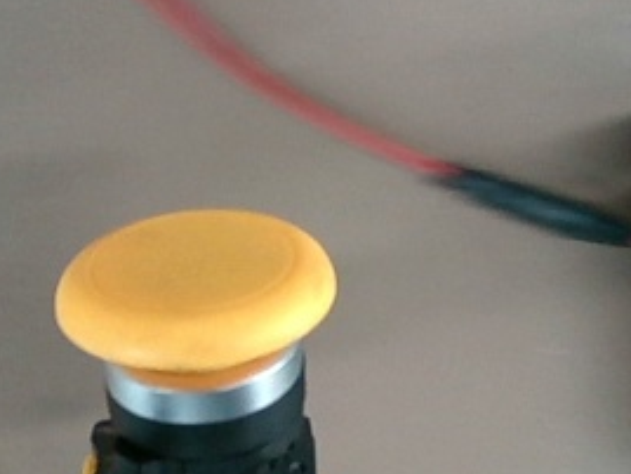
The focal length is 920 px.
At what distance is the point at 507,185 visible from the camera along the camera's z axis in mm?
251

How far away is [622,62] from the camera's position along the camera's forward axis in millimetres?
239

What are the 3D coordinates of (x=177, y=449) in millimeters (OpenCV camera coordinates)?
(-20, 30, 131)

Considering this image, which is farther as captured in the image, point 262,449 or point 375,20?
point 375,20

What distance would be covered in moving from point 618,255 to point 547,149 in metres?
0.040

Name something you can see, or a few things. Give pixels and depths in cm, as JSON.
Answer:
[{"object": "yellow-capped button", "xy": [194, 295], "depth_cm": 12.8}]

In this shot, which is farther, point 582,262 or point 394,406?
point 394,406

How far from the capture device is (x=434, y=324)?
273 millimetres

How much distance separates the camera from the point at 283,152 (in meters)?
0.247

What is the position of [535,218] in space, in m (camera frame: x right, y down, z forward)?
(0.061, -0.005, 0.255)

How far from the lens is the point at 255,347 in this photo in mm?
125

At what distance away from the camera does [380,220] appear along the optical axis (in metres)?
0.257

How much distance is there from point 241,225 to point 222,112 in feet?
0.336

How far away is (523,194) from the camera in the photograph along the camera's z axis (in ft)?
0.825

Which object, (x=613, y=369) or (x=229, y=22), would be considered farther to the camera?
(x=613, y=369)

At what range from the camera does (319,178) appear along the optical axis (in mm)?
250

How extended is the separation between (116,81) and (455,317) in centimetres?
11.9

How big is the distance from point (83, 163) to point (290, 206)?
0.190 ft
